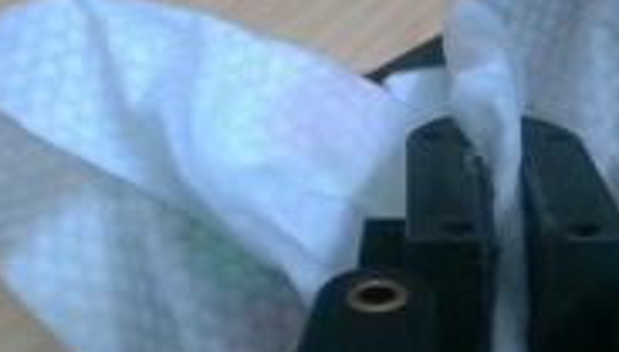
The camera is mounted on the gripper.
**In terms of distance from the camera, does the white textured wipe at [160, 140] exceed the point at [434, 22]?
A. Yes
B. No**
B

